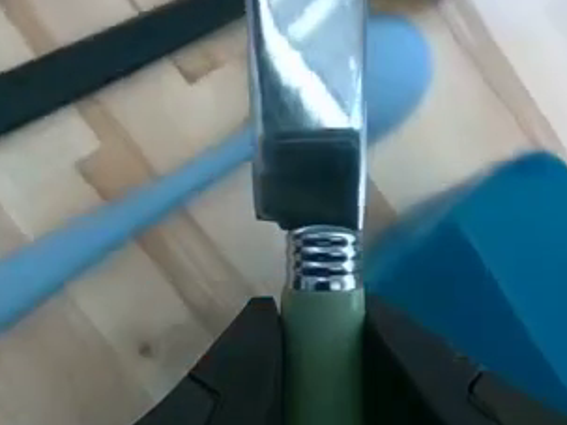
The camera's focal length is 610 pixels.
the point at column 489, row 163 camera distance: 29.9 cm.
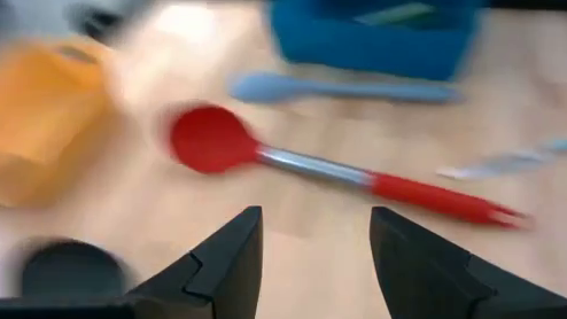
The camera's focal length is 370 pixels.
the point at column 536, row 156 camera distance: 35.7 cm.
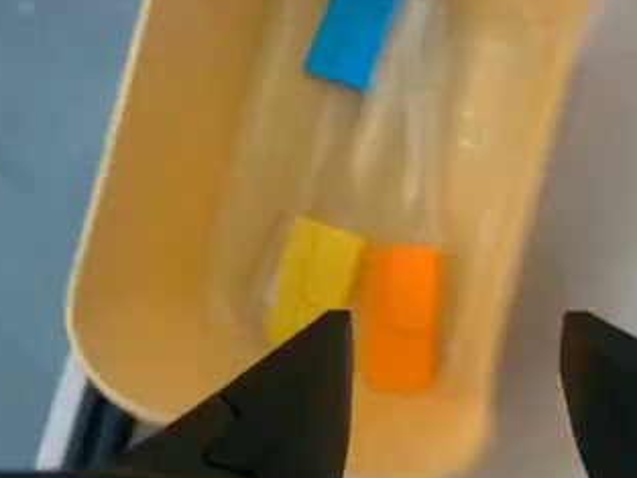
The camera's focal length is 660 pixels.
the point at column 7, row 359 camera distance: 123.4 cm.
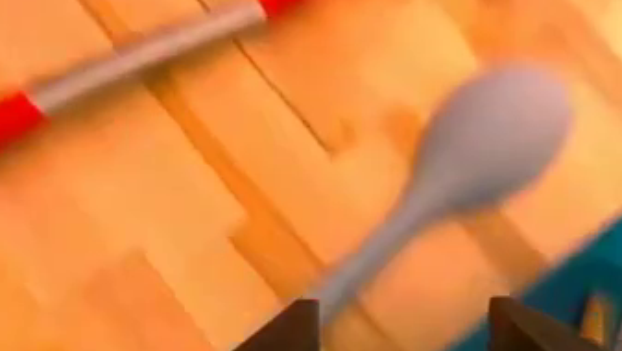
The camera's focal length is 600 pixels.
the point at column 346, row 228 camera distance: 25.7 cm.
